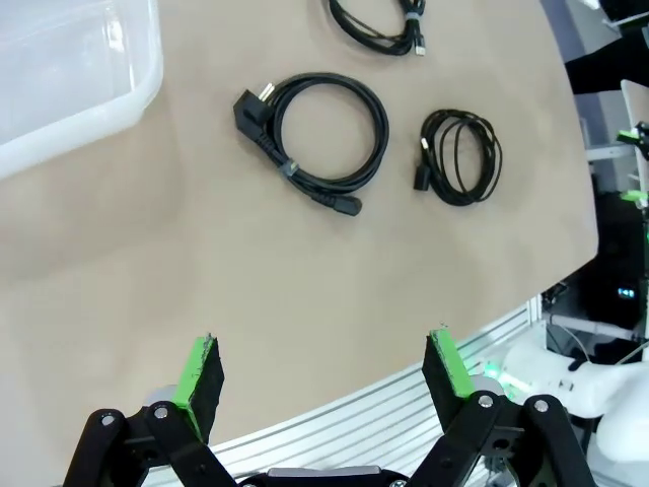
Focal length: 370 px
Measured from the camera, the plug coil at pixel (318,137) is 39.8 cm away.
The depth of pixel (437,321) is 47.7 cm.
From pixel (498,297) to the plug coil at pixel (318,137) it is 36.4 cm.
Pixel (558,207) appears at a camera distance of 59.0 cm.
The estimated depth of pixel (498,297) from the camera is 52.5 cm.
